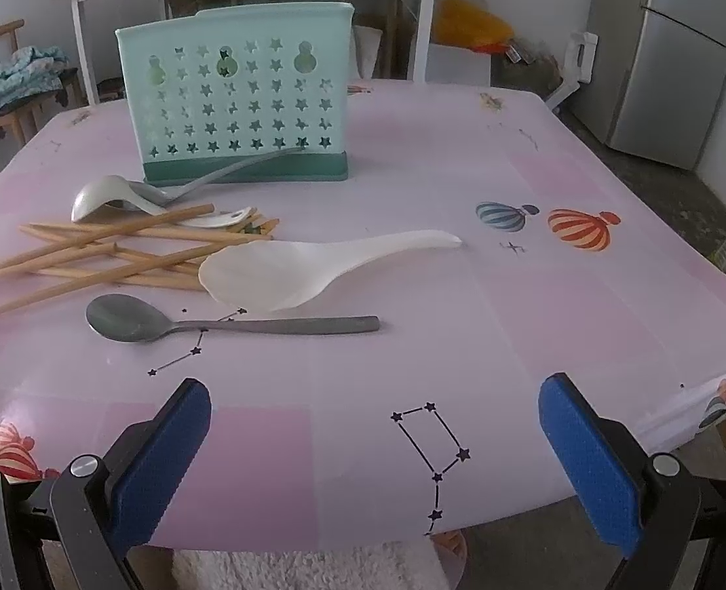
Which has the lower depth value, the mint green holder at (238, 96) or the metal spoon at (192, 322)? metal spoon
Can you tell me whether the spot at pixel (529, 14) or the white rice paddle at (297, 267) is closer to the camera? white rice paddle at (297, 267)
how much farther is the pink table at (507, 309) compared to the spot at pixel (39, 417)
(in cm) 7.7
the spot at pixel (595, 143) or the white soup spoon at (103, 195) nearer to camera white soup spoon at (103, 195)
Depth difference? the spot at pixel (651, 153) vs. the spot at pixel (59, 282). (in cm) 129.7
